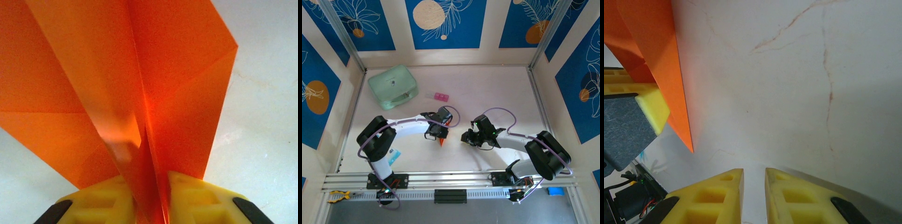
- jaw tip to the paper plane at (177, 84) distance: 5.0 centimeters
